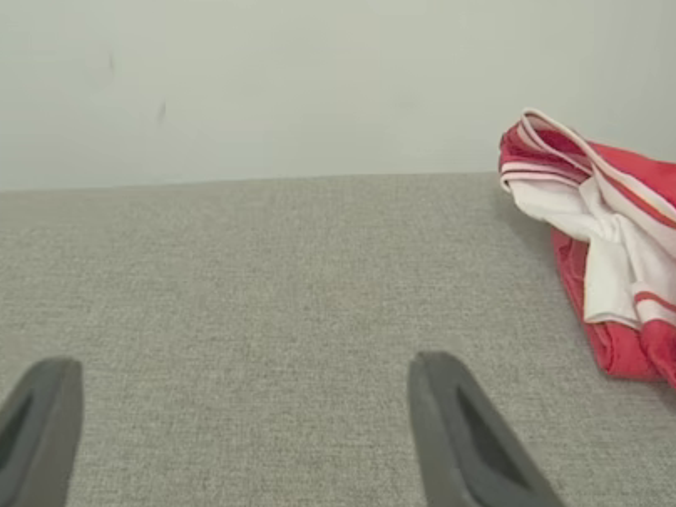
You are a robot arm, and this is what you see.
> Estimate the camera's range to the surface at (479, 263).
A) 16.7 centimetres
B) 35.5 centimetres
B
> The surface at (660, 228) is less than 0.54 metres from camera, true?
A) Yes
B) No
A
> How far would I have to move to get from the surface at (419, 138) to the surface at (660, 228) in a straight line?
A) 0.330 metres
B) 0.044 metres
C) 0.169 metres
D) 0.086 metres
A
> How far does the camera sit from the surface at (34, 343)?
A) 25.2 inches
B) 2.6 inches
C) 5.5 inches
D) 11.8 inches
D
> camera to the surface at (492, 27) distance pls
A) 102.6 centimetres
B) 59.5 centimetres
B
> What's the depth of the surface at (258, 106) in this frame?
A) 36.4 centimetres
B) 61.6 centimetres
B
